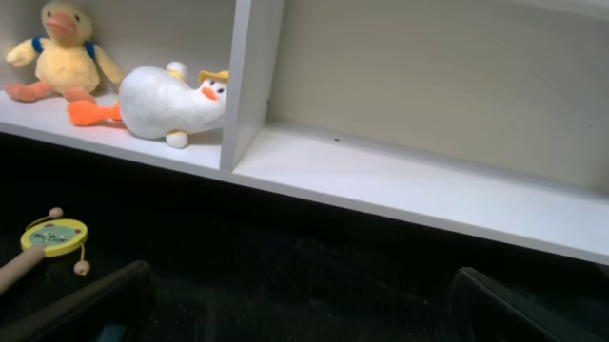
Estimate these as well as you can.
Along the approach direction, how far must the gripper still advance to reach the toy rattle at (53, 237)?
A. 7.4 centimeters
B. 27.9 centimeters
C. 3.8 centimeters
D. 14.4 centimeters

D

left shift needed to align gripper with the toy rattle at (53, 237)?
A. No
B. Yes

B

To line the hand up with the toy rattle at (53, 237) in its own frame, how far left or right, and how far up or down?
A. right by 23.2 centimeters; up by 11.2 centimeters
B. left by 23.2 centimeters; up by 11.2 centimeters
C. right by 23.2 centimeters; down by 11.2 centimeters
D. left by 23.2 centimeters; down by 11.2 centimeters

D

